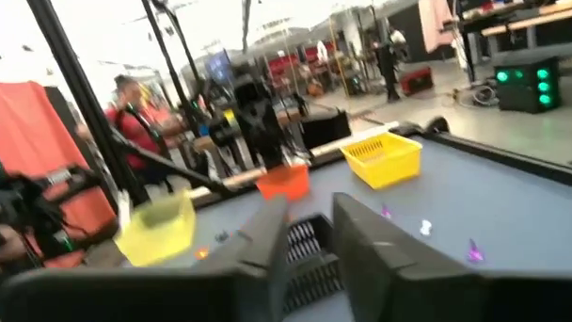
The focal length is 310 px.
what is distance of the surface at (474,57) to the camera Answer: The z-distance from the camera to the surface at (474,57) is 4.04 meters.
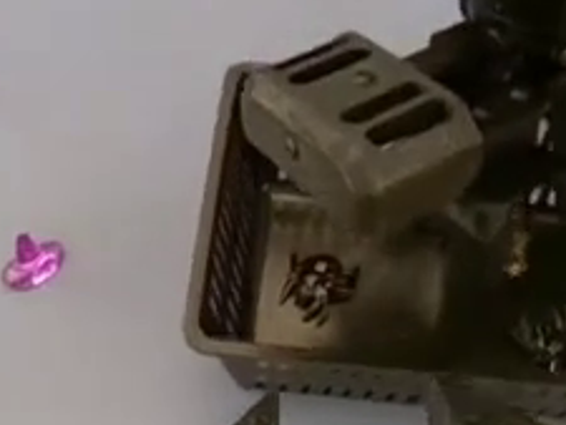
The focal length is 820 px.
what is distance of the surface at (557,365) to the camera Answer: The z-distance from the camera to the surface at (557,365) is 0.28 meters.
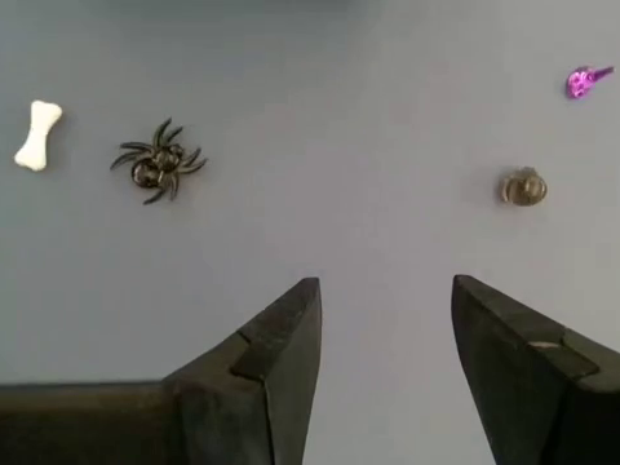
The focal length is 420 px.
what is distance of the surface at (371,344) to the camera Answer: The z-distance from the camera to the surface at (371,344) is 0.20 meters.
